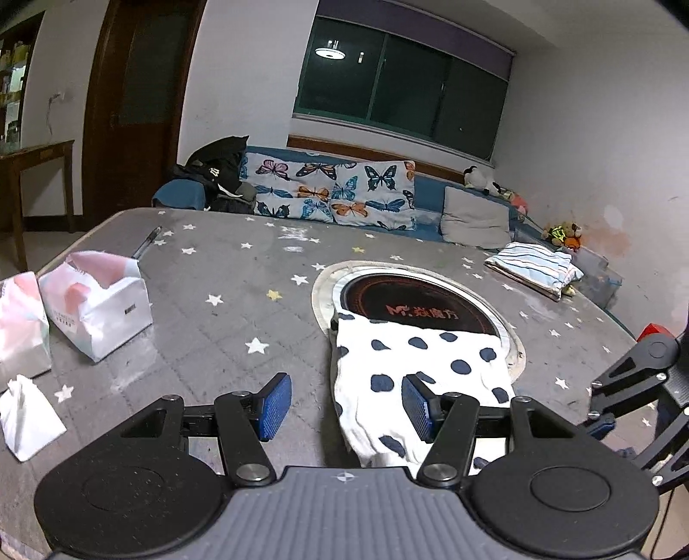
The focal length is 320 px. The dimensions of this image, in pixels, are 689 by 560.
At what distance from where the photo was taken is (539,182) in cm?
223.5

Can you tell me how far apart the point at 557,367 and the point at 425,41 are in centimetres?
301.7

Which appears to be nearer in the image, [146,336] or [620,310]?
[146,336]

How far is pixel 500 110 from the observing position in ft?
8.52

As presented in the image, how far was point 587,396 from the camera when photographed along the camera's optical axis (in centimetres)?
33.0

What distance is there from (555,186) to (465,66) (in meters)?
1.46

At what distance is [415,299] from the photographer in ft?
1.57

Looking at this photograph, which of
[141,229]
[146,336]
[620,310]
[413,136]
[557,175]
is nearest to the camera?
[146,336]

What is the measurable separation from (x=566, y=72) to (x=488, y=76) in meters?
0.89

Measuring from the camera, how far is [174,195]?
4.085ft

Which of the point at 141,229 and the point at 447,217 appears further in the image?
the point at 447,217

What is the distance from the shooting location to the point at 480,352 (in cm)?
32.1

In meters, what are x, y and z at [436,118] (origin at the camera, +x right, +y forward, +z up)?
(0.843, 2.585, 1.728)

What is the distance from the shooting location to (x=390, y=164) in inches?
76.39

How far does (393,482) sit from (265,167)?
2005 mm

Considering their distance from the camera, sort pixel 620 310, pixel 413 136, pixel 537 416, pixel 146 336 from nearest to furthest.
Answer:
pixel 537 416 < pixel 146 336 < pixel 620 310 < pixel 413 136

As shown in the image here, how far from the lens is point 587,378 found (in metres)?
0.37

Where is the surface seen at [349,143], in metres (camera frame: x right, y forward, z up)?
(0.024, 2.374, 1.282)

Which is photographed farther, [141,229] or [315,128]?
[315,128]

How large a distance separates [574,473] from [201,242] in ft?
1.80

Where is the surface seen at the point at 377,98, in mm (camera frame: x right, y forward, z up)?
(268, 2417, 1794)

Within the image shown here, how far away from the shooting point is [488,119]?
8.647ft

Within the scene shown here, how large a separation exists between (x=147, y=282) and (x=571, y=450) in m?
0.44
